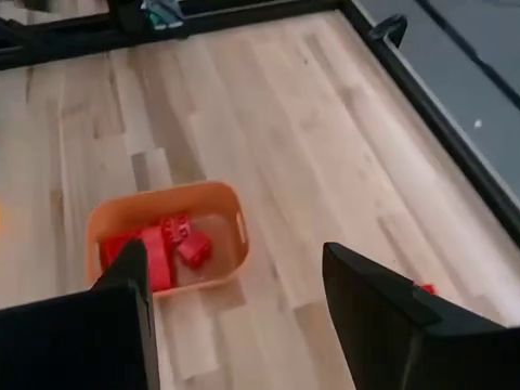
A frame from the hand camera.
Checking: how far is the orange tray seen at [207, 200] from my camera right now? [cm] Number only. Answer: 40.3
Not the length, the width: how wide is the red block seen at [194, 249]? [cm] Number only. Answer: 3.7
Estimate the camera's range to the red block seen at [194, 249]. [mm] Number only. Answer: 377
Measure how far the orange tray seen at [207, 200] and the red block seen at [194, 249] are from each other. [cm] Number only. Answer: 5.9
